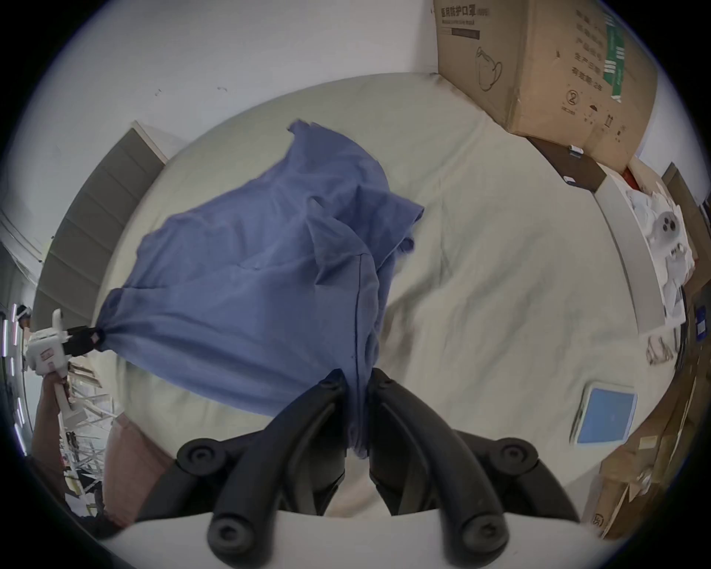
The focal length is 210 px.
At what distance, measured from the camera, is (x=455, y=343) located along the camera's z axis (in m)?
0.17

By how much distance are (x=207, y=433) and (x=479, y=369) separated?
12.52 inches

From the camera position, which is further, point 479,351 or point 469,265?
point 469,265

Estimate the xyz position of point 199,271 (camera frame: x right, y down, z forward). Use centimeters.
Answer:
(-24.3, -2.0, 27.1)

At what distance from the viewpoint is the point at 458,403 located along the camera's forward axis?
15.1 cm

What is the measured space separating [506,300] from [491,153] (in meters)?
0.26

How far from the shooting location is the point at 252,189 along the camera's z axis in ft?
1.02

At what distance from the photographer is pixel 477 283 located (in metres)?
0.19

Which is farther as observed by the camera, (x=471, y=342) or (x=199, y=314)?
(x=199, y=314)

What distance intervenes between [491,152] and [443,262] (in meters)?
0.25

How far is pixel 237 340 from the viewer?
220 millimetres

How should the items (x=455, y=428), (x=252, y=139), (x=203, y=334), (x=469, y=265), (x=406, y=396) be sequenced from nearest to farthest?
(x=406, y=396) → (x=455, y=428) → (x=469, y=265) → (x=203, y=334) → (x=252, y=139)

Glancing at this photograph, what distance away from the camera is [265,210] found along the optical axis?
27.7 cm

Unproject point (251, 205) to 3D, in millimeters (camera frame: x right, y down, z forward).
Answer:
(-163, -124, 290)

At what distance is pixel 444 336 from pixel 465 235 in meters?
0.12

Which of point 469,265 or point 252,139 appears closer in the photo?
point 469,265

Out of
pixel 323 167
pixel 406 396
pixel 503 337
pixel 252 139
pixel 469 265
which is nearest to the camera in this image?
pixel 406 396

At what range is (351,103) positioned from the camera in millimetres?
412

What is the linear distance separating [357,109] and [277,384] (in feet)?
1.84

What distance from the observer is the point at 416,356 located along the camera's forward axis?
0.18 meters

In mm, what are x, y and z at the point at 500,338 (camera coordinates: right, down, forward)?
(138, 50, 165)

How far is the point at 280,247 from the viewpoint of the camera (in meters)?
0.24

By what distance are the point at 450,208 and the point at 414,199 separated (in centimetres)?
4.6
